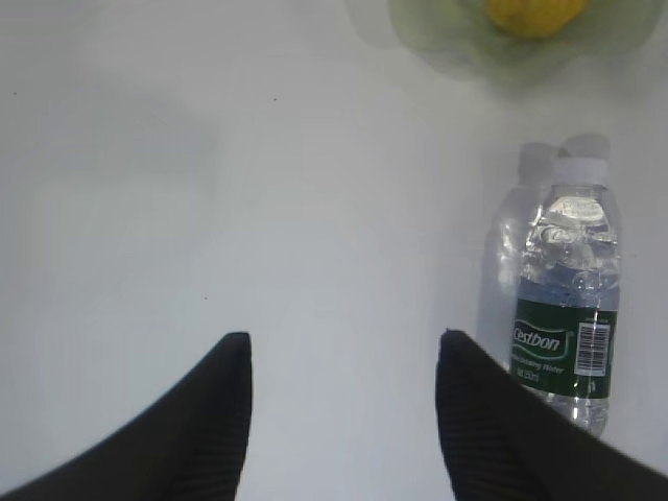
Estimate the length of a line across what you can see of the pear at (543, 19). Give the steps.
True size ≈ 5.3 cm
Edge pixels: (490, 19), (574, 19)
Size in pixels = 574 - 490 = 84 px
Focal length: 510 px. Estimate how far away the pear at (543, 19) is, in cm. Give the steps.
Distance = focal length × true size / size in pixels = 510 × 5.3 / 84 = 32.2 cm
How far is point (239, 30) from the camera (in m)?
0.399
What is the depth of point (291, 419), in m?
0.389
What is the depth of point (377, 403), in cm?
38.1
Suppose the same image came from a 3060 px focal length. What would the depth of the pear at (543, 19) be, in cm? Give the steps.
Distance = focal length × true size / size in pixels = 3060 × 5.3 / 84 = 193.1 cm
